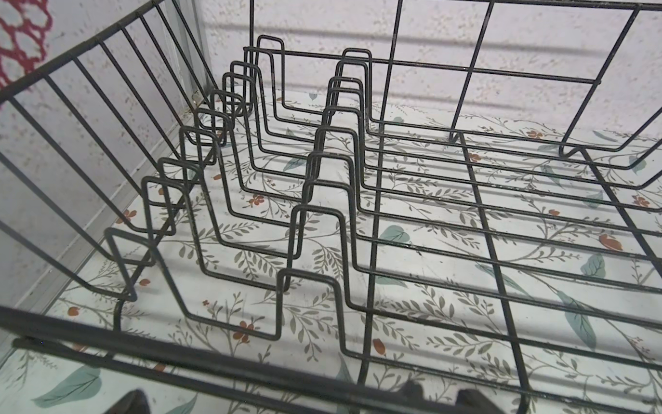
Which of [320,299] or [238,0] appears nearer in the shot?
[320,299]

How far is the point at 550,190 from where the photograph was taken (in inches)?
12.45

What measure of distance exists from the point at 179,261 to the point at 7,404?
11.4 centimetres

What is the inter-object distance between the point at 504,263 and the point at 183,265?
0.780 ft

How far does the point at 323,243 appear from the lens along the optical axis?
25.2 cm

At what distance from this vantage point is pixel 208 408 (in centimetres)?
16.6

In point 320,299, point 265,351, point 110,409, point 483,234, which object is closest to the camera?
point 110,409

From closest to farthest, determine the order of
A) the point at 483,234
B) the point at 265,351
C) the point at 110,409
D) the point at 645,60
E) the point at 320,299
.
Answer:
the point at 110,409
the point at 265,351
the point at 320,299
the point at 483,234
the point at 645,60

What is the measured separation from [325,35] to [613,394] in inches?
15.96

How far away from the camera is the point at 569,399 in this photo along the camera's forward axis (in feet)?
0.613

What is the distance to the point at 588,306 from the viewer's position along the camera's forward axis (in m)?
0.232

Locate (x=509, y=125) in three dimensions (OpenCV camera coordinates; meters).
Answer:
(0.202, -0.087, 0.394)

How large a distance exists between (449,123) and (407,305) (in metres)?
0.241

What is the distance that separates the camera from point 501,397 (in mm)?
185

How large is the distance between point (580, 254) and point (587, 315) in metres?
0.055

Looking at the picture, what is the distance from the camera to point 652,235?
11.17 inches

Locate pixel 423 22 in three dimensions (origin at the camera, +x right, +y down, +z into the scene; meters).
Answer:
(0.103, -0.196, 0.389)

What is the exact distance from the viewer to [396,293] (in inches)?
8.91

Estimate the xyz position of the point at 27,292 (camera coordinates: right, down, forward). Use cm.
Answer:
(-25.5, 6.8, 24.9)

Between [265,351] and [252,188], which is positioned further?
[252,188]

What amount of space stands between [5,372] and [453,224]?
31.5cm

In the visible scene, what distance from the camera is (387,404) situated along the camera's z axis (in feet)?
0.220

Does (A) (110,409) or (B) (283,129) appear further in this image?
(B) (283,129)
